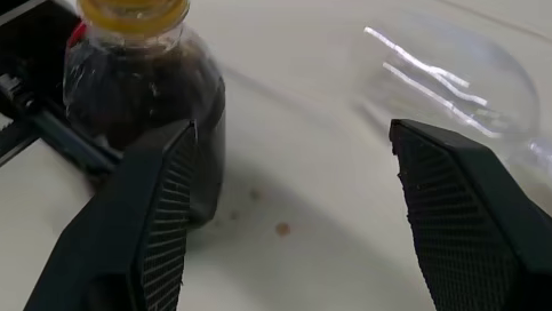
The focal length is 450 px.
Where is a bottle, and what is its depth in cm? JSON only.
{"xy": [141, 73], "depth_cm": 14.1}
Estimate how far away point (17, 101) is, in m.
0.184
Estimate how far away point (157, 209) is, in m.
0.068
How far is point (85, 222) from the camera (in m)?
0.066
